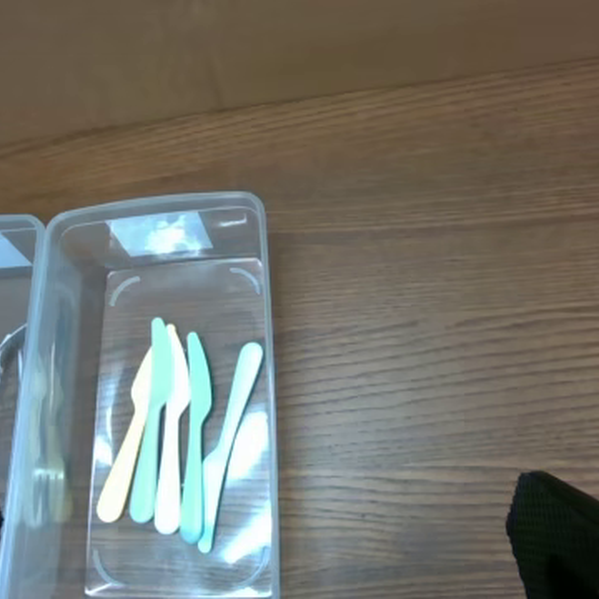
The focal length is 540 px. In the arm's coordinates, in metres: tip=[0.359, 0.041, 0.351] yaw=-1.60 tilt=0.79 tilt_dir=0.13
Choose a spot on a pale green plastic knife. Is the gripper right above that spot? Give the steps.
Pale green plastic knife: at (145, 480)
Going straight down, the gripper lands at: (319, 497)
Error right in the image ≈ -0.144 m
Error up in the image ≈ 0.013 m
Image right, in the arm's axes = (cos(yaw), sin(yaw)) = (cos(-1.60), sin(-1.60)) = (-0.029, -1.000)
Image up, in the arm's axes = (-sin(yaw), cos(yaw)) = (1.000, -0.029)
Move = error right × image right + error up × image up = -0.144 × (-0.029, -1.000) + 0.013 × (1.000, -0.029) = (0.017, 0.144) m
Goal = tip + move = (0.359, 0.041) + (0.017, 0.144) = (0.376, 0.185) m
Distance to move = √(0.017² + 0.144²) = 0.145 m
Lined up (within 0.02 m)? 0.145 ≥ 0.02, so no
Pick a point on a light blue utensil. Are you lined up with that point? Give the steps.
Light blue utensil: at (215, 463)
Going straight down, the gripper lands at: (319, 497)
Error right in the image ≈ -0.085 m
Error up in the image ≈ 0.027 m
Image right, in the arm's axes = (cos(yaw), sin(yaw)) = (cos(-1.60), sin(-1.60)) = (-0.029, -1.000)
Image up, in the arm's axes = (-sin(yaw), cos(yaw)) = (1.000, -0.029)
Move = error right × image right + error up × image up = -0.085 × (-0.029, -1.000) + 0.027 × (1.000, -0.029) = (0.029, 0.084) m
Goal = tip + move = (0.359, 0.041) + (0.029, 0.084) = (0.388, 0.125) m
Distance to move = √(0.029² + 0.084²) = 0.089 m
Lined up (within 0.02 m)? 0.089 ≥ 0.02, so no
